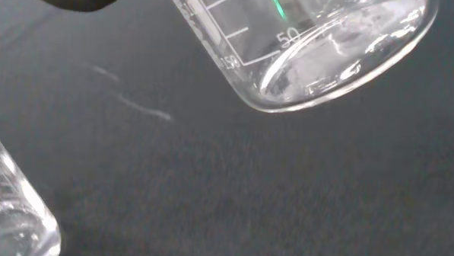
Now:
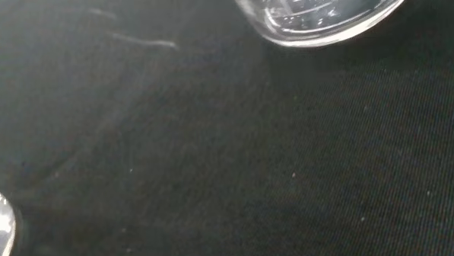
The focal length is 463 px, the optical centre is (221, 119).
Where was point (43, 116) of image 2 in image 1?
[66, 156]
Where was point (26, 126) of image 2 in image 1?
[52, 161]
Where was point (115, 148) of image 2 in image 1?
[130, 189]
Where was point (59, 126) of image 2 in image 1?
[81, 166]
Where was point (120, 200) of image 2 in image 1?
[137, 226]
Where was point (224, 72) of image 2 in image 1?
[207, 147]
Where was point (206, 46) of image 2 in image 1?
[193, 124]
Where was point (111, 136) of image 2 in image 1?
[125, 180]
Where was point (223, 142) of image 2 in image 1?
[206, 196]
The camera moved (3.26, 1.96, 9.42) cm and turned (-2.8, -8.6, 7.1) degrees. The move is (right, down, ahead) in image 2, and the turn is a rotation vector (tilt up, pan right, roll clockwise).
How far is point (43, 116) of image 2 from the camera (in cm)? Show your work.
Match in image 1: (66, 156)
Lens distortion: small
With the camera's turn undone = (66, 156) rotated by (2.8, 8.6, -7.1) degrees = (144, 146)
Shift in x = 144 − 43 = 101 px
Pixels from centre = 144 − 221 = -77 px
Depth = (focal length × move right − pixels from centre × move ahead) ÷ shift = (463 × 3.26 − (-77) × 9.42) ÷ 101 = (1509.38 − (-725.34)) ÷ 101 = 2234.72 ÷ 101 = 22.1 cm
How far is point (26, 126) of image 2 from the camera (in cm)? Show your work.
Match in image 1: (52, 161)
Lens distortion: small
With the camera's turn undone = (52, 161) rotated by (2.8, 8.6, -7.1) degrees = (132, 152)
Shift in x = 132 − 26 = 106 px
Pixels from centre = 132 − 221 = -89 px
Depth = (focal length × move right − pixels from centre × move ahead) ÷ shift = (463 × 3.26 − (-89) × 9.42) ÷ 106 = (1509.38 − (-838.38)) ÷ 106 = 2347.76 ÷ 106 = 22.1 cm
